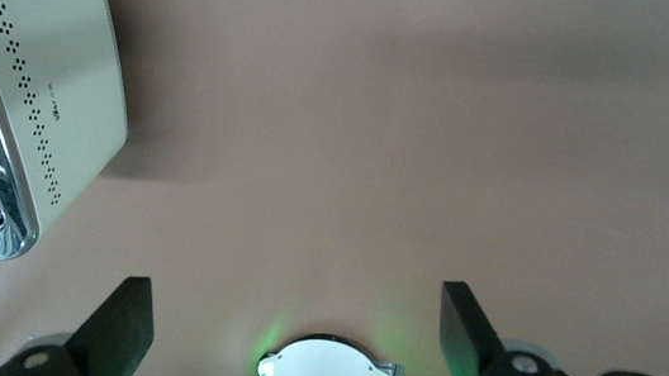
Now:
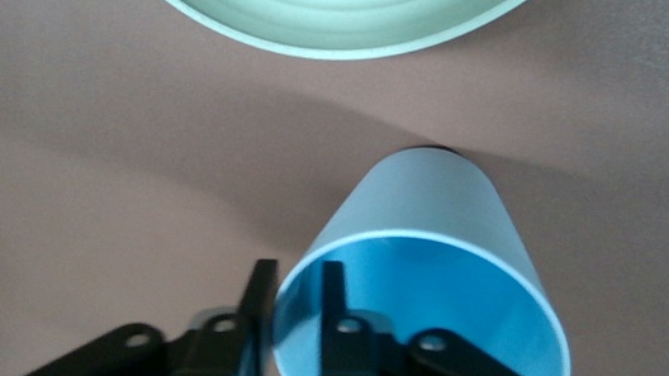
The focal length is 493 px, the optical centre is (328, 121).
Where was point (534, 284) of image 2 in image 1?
out of view
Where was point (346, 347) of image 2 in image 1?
on the gripper
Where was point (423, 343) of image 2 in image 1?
on the gripper
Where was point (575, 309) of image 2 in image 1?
out of view
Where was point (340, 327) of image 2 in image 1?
on the gripper
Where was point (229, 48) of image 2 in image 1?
out of view
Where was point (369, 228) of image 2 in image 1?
out of view
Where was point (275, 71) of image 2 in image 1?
out of view
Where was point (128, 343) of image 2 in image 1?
on the gripper
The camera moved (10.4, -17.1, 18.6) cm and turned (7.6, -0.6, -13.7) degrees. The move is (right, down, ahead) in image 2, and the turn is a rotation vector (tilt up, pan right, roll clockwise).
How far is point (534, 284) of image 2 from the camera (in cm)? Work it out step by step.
Match in image 1: out of view, so can't triangulate
Estimated depth ≈ 11.5 cm
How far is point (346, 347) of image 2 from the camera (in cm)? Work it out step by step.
Match in image 1: it moves with the camera, so can't triangulate
Estimated depth ≈ 11.0 cm
